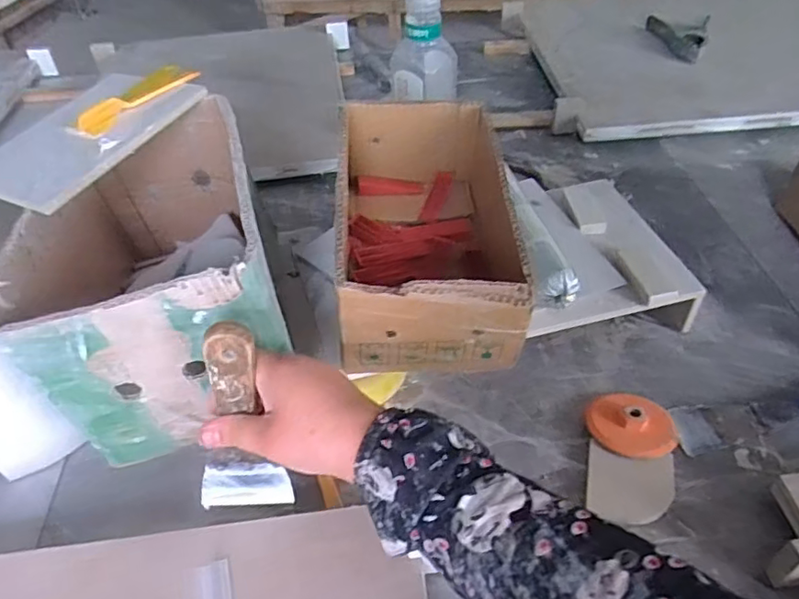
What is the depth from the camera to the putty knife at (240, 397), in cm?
42.7
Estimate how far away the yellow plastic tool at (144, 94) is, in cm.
56.0
